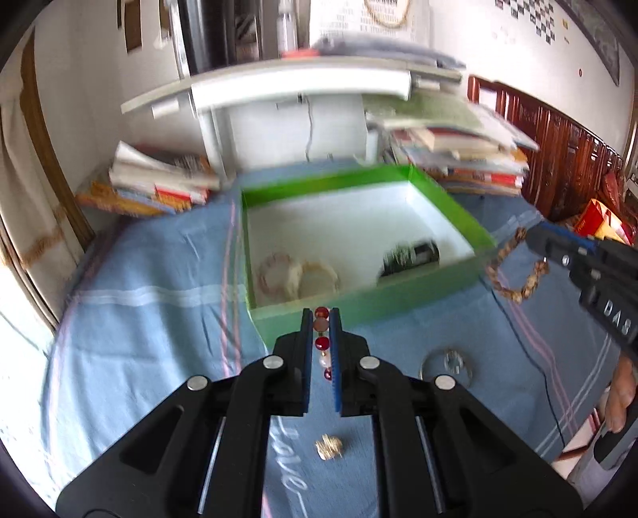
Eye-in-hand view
Question: Can you tell how far the spot at pixel (161, 329) is from the camera?
Answer: 24.5 cm

Question: I'd like to know how much farther the spot at pixel (195, 203) is than the spot at pixel (406, 281) from where the camera is.
Answer: 21.4 cm

Question: Depth check: which is nearer the camera, the spot at pixel (261, 96) or the spot at pixel (167, 291)?
Answer: The spot at pixel (261, 96)

